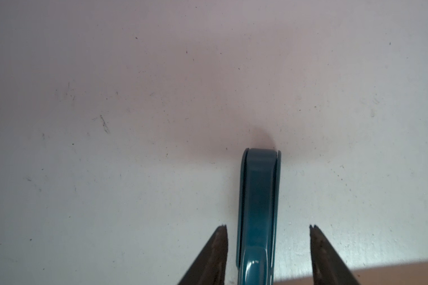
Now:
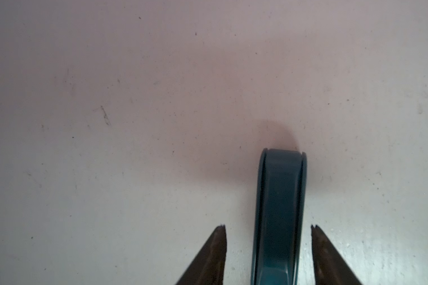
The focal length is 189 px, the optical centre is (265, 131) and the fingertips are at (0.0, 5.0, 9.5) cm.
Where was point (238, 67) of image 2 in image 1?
[224, 80]
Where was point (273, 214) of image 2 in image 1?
[253, 202]
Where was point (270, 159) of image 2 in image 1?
[251, 157]
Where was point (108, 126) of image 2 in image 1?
[106, 133]
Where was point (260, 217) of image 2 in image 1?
[243, 205]
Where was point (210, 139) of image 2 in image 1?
[200, 143]
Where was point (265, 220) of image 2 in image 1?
[247, 207]
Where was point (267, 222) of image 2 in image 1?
[248, 208]
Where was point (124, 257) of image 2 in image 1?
[121, 252]
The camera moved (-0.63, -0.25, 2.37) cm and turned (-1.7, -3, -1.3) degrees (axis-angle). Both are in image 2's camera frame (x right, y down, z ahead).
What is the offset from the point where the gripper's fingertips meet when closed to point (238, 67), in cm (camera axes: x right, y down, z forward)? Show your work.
Match in image 1: (224, 80)
Lens distortion: small
Without the rotation = (224, 80) rotated by (1.7, 3, 1.3) degrees = (235, 74)
Parallax in y = 74 − 67 = 7 px, too small to triangulate
Depth by eye ≈ 13.5 cm
Right of the camera ≈ -1.9 cm
Down from the camera ≈ -4.3 cm
From the fingertips = (right, down, depth) − fingertips = (-1.9, -4.3, 13.5) − (0.0, 5.0, 9.5) = (-1.9, -9.3, 4.0) cm
Is that point where the fingertips would close? no
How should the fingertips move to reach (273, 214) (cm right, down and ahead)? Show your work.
Match in image 1: (253, 202)
Lens distortion: small
Without the rotation = (253, 202) rotated by (1.7, 3, 1.3) degrees = (261, 195)
Parallax in y = 195 − 214 = -19 px
Pixels from centre = 195 − 131 = 64 px
Depth = (focal length × move down − pixels from centre × move ahead) / parallax = (189 × (-0.25) − 64 × 2.37) / (-19) = (-47.25 − 151.68) / (-19) = -198.93 / (-19) = 10.5 cm
Right of the camera ≈ 0.4 cm
Down from the camera ≈ 4.3 cm
From the fingertips = (right, down, depth) − fingertips = (0.4, 4.3, 10.5) − (0.0, 5.0, 9.5) = (0.4, -0.7, 1.0) cm
Is that point where the fingertips would close? maybe
